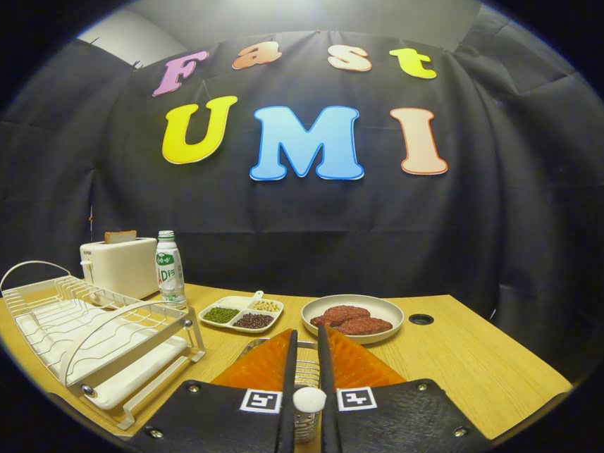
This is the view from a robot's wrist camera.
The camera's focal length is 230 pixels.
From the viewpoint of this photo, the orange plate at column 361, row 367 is 3.3 inches away.
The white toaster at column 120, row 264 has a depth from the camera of 14.9 inches.
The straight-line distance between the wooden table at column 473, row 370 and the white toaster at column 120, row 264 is 26.4 inches.
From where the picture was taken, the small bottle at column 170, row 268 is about 16.8 inches away.
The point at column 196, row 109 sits 28.2 inches from the camera.
